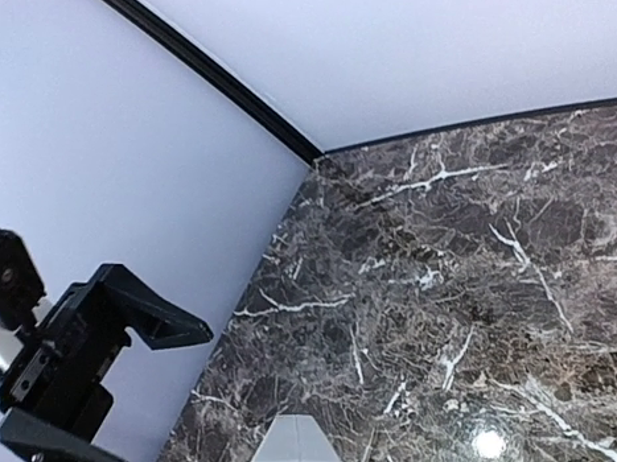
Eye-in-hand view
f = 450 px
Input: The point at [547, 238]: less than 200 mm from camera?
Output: No.
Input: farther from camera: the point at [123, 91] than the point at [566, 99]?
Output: Yes.
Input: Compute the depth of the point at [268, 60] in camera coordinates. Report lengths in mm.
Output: 742 mm.
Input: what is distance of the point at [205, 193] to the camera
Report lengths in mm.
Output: 831 mm.
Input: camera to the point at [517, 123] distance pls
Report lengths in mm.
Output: 539 mm.
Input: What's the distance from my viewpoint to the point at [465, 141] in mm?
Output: 598 mm.
